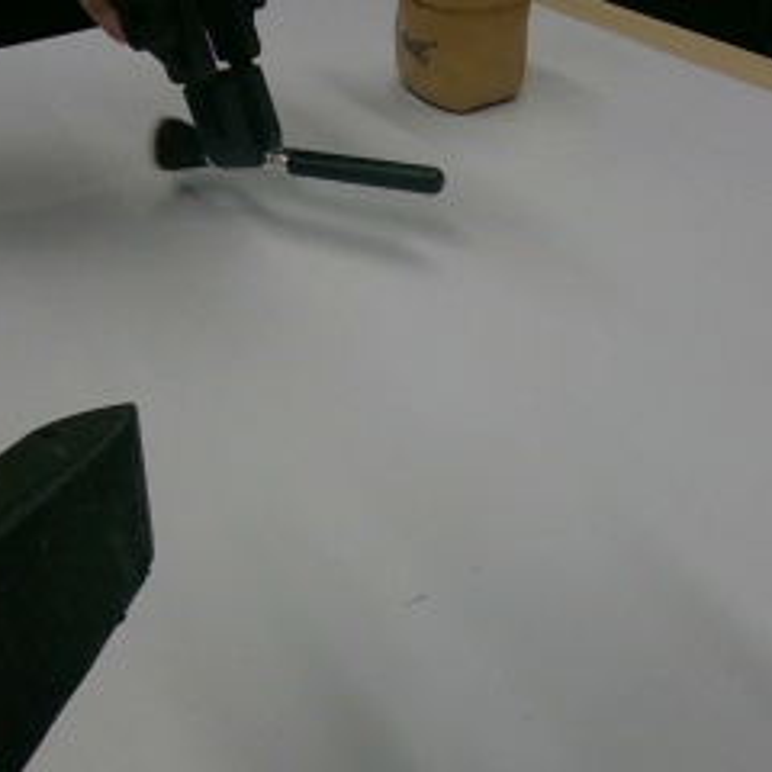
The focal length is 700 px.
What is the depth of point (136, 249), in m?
0.321
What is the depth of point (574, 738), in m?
0.169
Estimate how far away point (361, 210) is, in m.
0.341
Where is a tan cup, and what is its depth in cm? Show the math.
Location: (461, 36)
Opposite edges: (397, 56), (525, 56)
Apparent size = 525 - 397 = 128 px
Actual size ~ 7.5 cm
Distance = focal length * actual size / apparent size = 700 * 7.5 / 128 = 41.0 cm
